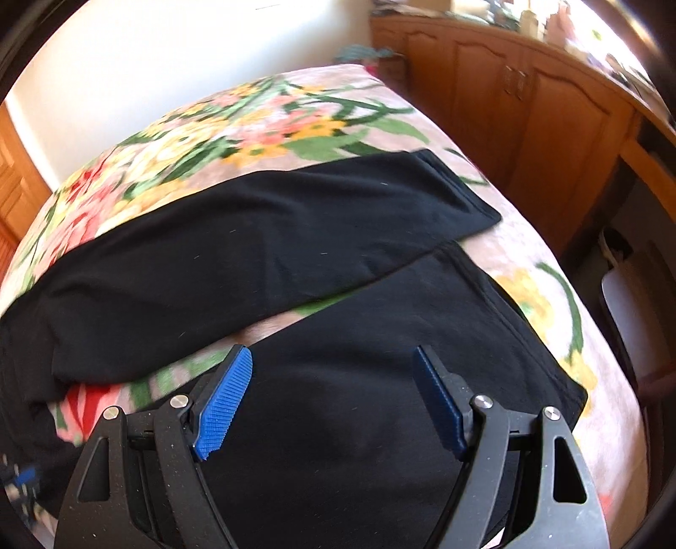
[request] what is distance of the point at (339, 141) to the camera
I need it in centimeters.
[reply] about 34.7 centimeters
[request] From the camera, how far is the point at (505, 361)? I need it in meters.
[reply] about 0.162 meters
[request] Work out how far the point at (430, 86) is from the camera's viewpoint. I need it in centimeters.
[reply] about 88.8 centimeters
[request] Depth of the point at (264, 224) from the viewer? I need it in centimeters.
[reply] about 25.1 centimeters
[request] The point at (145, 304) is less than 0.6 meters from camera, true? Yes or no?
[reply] yes
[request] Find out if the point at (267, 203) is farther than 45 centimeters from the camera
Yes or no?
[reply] no
